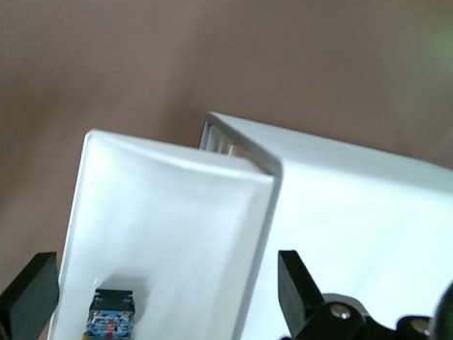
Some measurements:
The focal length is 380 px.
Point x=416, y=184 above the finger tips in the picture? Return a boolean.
true
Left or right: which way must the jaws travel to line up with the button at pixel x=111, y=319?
left
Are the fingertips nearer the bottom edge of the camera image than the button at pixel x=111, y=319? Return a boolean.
false
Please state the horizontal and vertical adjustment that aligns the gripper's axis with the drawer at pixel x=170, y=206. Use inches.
left 0.2 in and down 1.2 in
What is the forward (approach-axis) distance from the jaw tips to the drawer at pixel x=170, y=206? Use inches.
~5.8 in
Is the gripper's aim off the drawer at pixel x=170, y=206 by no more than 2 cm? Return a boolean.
false
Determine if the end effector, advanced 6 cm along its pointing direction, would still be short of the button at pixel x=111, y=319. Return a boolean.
true
